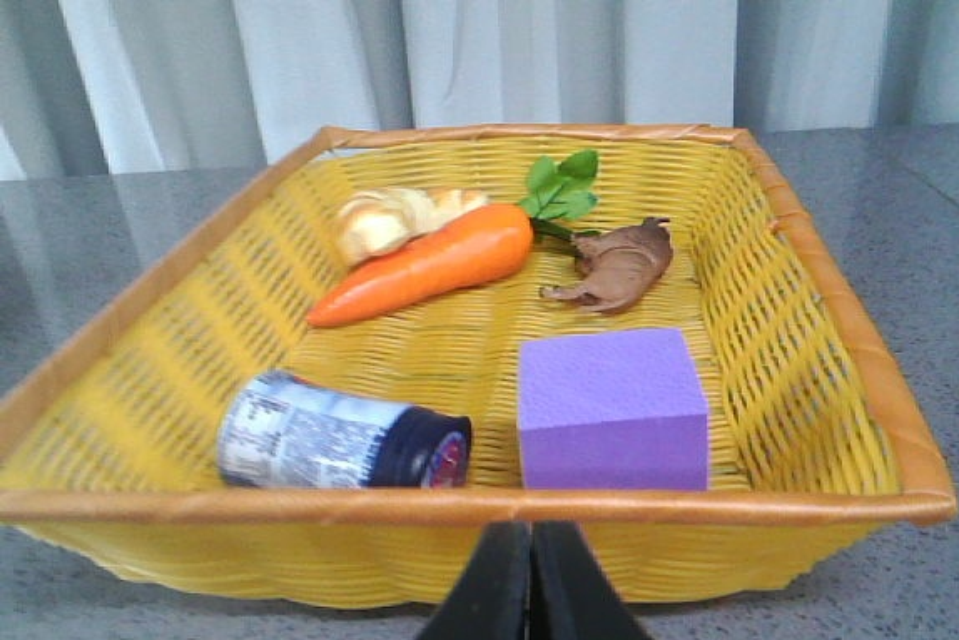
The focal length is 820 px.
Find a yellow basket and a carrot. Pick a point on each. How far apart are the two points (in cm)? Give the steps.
Yellow basket: pixel (822, 446), depth ≈ 27.7 cm
Carrot: pixel (485, 246), depth ≈ 46.5 cm
Difference across the image ≈ 15.8 cm
Depth difference = 46.5 - 27.7 = 18.8 cm
Total distance = √(difference across the image² + depth difference²) = √(15.8² + 18.8²) = 24.6 cm
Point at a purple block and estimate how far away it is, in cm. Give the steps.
Location: (613, 410)
Edge pixels: (518, 408), (707, 408)
Span in the image = 707 - 518 = 189 px
Real span ≈ 6.0 cm
Depth = focal length · real span / span in the image = 820 · 6.0 / 189 = 26.0 cm
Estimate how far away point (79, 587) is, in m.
0.31
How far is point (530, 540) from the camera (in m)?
0.10
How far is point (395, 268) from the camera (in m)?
0.44
